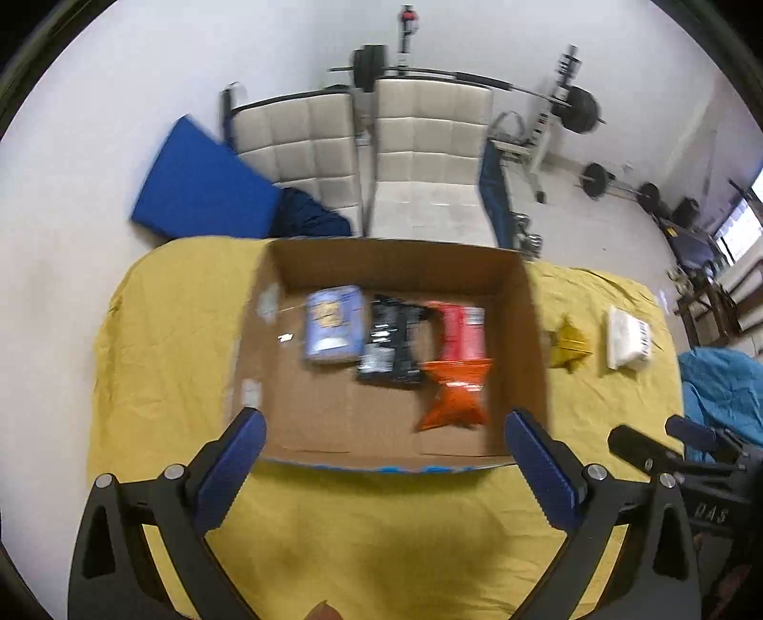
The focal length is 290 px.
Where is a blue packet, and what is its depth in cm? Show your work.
Location: (335, 330)
Edge pixels: (334, 288), (334, 362)
Size in pixels = 362 - 288 = 74 px
Physical size ~ 10.2 cm
Depth = focal length * physical size / size in pixels = 290 * 10.2 / 74 = 40.0 cm
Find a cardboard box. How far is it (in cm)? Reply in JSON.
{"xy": [324, 418], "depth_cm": 36.3}
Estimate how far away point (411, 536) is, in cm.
30.0
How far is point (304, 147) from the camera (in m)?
0.77
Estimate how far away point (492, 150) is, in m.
1.53
